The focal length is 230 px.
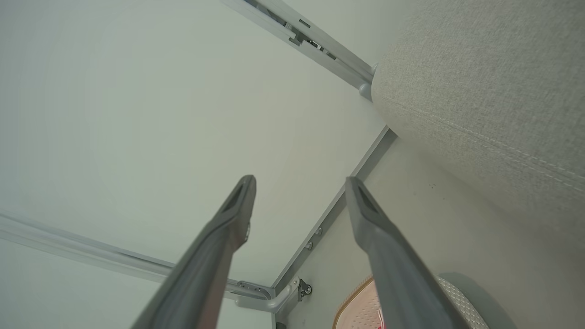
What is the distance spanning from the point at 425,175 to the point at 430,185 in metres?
0.040

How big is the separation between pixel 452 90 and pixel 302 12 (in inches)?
20.60

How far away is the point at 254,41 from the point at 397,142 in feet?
1.887

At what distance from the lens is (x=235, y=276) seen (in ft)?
3.249

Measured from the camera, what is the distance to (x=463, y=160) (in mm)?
247

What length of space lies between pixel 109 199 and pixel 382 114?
3.017 feet

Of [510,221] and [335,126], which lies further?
[335,126]

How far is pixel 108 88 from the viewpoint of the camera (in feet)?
2.080

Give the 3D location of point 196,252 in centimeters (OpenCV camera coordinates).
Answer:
(-3.0, 2.8, 7.0)

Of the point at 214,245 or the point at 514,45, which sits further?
the point at 514,45

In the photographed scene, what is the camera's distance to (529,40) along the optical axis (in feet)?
0.566

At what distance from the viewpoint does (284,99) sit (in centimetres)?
70.4

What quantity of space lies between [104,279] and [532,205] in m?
1.057

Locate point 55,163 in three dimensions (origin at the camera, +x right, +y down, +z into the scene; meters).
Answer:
(-0.780, -0.003, 0.701)

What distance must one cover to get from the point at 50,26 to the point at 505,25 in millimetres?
949

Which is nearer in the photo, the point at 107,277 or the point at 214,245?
the point at 214,245

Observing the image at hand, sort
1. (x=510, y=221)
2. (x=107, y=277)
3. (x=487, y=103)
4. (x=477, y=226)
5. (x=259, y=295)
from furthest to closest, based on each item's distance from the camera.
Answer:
(x=259, y=295) → (x=107, y=277) → (x=477, y=226) → (x=510, y=221) → (x=487, y=103)

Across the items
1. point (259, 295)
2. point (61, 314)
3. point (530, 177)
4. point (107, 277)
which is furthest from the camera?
point (259, 295)

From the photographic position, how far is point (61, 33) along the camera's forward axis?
0.561 m

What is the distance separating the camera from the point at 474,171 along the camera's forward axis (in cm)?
23.7

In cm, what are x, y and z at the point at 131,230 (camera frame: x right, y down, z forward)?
(-61.3, 25.1, 83.8)

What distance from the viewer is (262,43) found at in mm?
634

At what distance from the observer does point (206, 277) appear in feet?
0.211
